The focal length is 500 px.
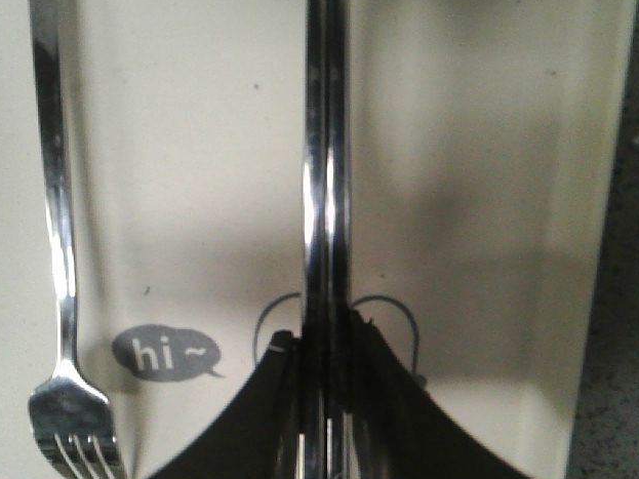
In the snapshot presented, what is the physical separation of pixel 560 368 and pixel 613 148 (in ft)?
0.203

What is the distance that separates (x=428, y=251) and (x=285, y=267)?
40 millimetres

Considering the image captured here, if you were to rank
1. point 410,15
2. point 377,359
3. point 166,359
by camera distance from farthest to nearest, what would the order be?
point 166,359
point 410,15
point 377,359

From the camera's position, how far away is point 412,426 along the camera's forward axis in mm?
75

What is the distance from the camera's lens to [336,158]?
119 millimetres

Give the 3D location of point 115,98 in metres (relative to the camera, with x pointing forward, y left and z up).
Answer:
(0.134, 0.054, 0.037)

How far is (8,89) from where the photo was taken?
5.34 inches

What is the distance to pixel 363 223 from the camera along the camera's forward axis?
13.8cm

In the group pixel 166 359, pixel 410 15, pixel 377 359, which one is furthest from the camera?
pixel 166 359

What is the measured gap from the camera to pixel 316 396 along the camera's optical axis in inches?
4.73

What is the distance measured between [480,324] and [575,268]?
0.096ft

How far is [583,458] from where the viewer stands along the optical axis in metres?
0.151

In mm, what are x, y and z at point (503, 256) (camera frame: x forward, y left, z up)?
(137, -50, -5)

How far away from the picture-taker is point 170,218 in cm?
14.1

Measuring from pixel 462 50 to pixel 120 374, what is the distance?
13.2 centimetres

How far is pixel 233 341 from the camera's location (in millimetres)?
149

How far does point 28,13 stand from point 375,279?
0.115 m

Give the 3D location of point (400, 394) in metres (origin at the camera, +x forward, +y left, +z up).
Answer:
(0.085, -0.013, -0.026)

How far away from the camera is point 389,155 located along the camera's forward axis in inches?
5.26

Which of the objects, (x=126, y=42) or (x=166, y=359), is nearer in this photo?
(x=126, y=42)

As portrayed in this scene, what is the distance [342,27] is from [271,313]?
79 millimetres

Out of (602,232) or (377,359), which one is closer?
(377,359)
